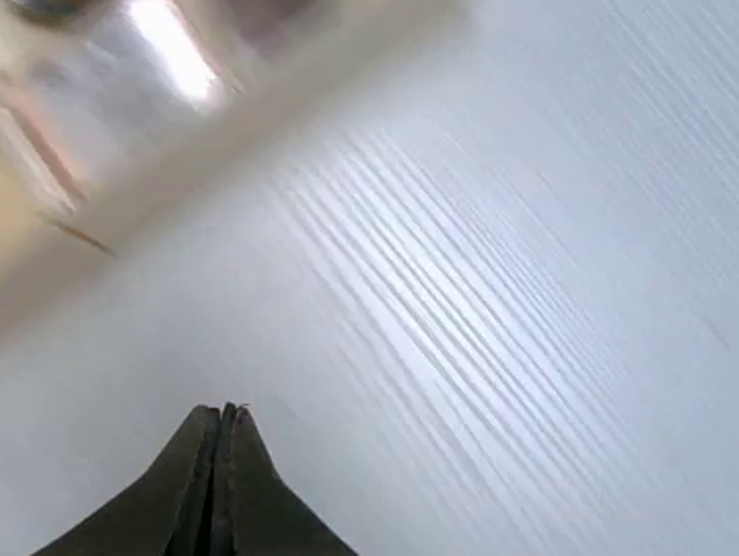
The distance between the camera and the point at <355, 260> comes out to 31 centimetres.
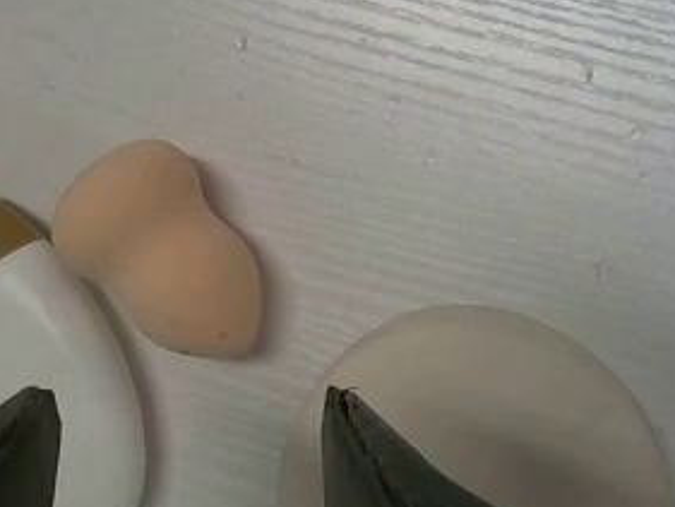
The distance between the camera and the point at <104, 395> comes out to 23 centimetres.
